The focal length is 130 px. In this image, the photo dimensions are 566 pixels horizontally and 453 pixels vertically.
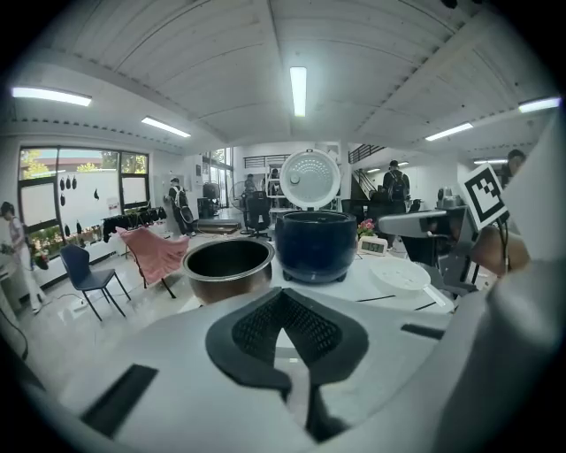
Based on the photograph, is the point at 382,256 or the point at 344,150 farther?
the point at 344,150

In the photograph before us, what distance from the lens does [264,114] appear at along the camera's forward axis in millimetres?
2318

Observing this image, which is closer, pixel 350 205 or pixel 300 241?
pixel 300 241

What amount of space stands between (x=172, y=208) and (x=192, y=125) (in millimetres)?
2147

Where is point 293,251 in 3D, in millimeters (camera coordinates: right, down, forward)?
(32, 83, 389)

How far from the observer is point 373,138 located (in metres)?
3.04

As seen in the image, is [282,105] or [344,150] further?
[344,150]

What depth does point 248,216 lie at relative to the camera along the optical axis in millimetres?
2783

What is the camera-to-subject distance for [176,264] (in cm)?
127.1

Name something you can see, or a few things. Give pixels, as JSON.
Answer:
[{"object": "pot", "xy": [228, 264]}]

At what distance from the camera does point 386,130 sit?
8.110 feet

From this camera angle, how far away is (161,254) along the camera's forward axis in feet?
3.46

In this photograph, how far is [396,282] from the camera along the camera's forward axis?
37.9cm

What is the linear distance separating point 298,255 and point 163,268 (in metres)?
1.52

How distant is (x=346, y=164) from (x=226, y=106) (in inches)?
123.29

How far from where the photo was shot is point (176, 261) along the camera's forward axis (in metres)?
1.27

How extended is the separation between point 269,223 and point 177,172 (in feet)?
10.80

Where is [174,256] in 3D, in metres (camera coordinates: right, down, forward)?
(-1.199, 0.361, 1.233)
